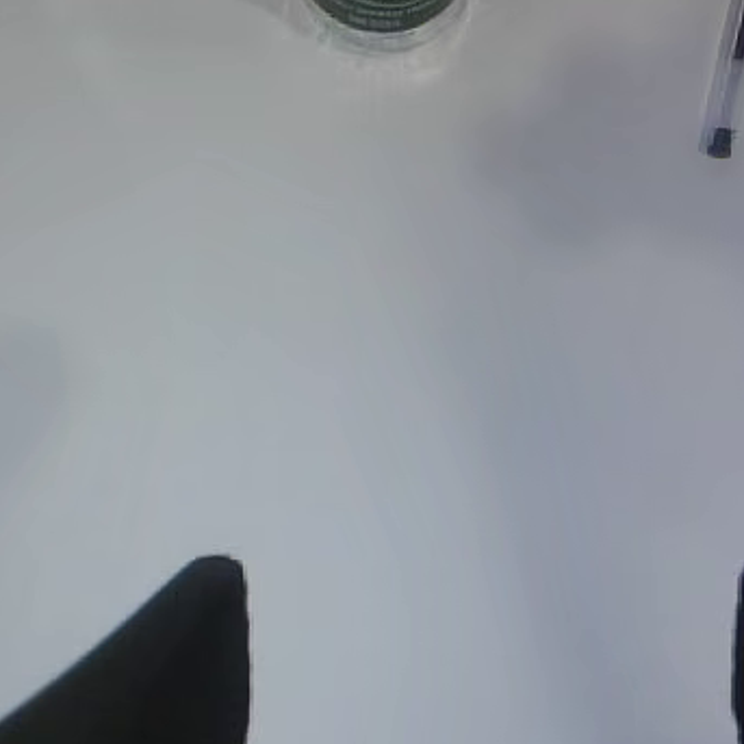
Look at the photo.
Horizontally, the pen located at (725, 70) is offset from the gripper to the right.
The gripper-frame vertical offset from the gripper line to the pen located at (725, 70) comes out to 28mm up.
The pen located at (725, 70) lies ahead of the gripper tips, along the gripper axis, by 302mm.
